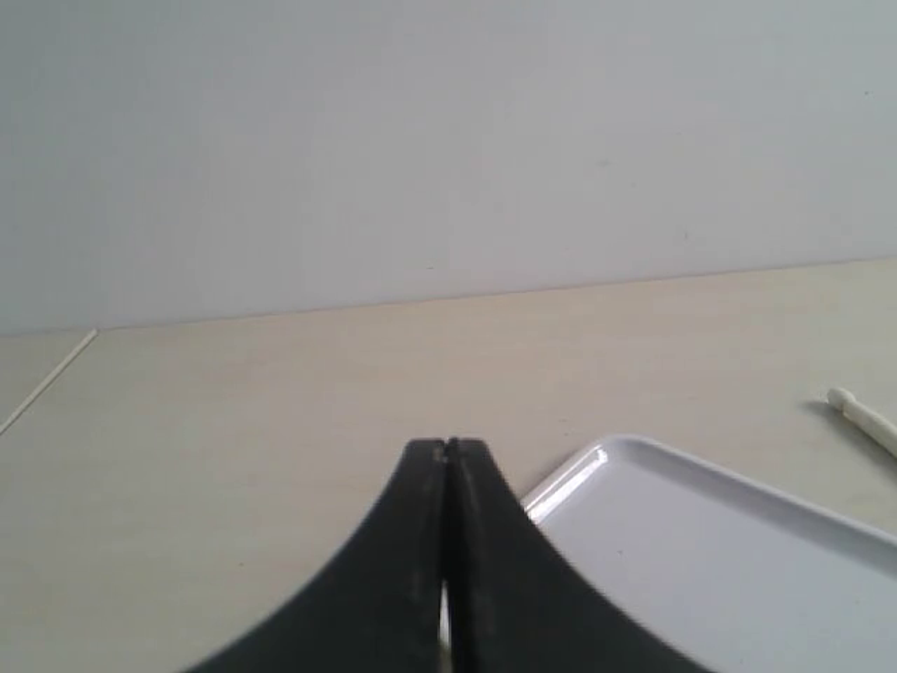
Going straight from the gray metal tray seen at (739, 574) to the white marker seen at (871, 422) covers 16 cm.
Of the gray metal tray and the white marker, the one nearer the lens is the gray metal tray.
